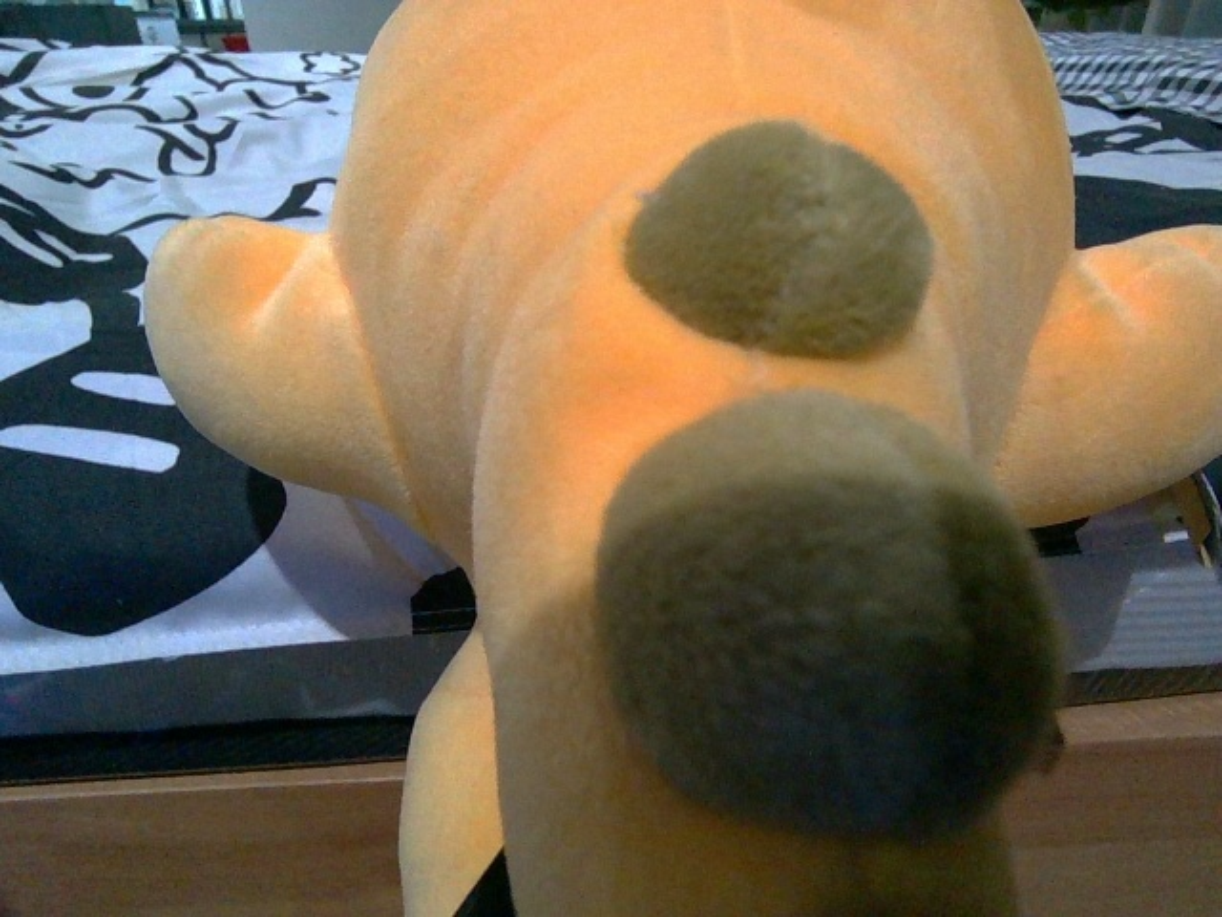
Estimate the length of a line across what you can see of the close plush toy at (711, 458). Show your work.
Physical span ≈ 14.8 cm
Endpoints: (245, 458), (1207, 458)
Span in pixels = 1207 − 245 = 962 px
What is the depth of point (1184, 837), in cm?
25.8
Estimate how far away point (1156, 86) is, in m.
0.660
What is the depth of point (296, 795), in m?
0.225
